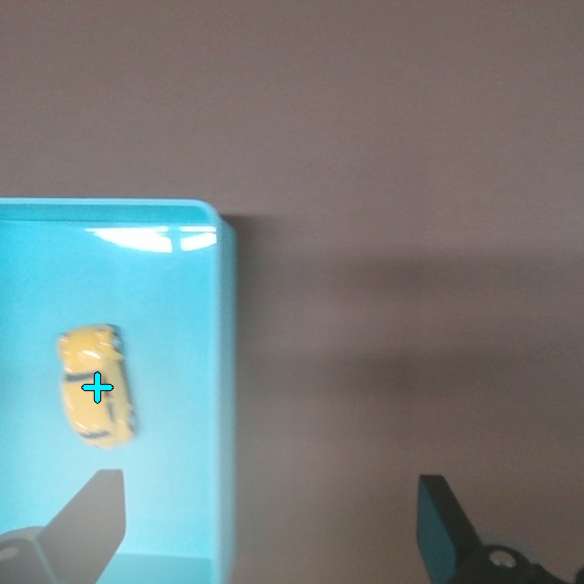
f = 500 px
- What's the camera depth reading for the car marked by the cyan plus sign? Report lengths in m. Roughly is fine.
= 0.40
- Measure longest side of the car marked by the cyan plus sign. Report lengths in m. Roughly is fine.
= 0.10
